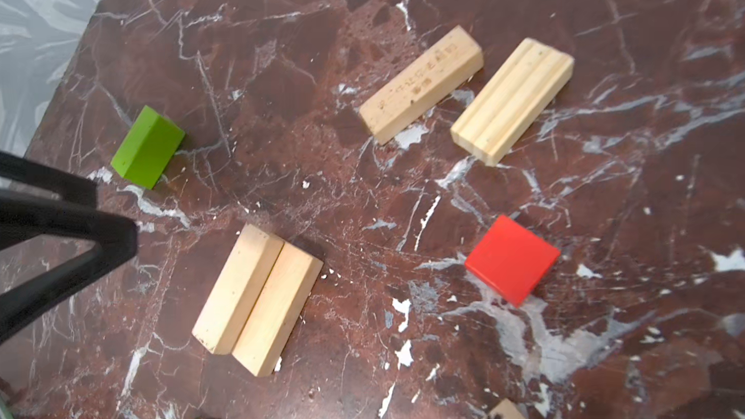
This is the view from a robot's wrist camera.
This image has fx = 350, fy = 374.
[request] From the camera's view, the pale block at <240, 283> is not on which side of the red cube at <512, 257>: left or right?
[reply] right
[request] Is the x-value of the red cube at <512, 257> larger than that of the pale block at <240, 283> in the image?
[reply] yes
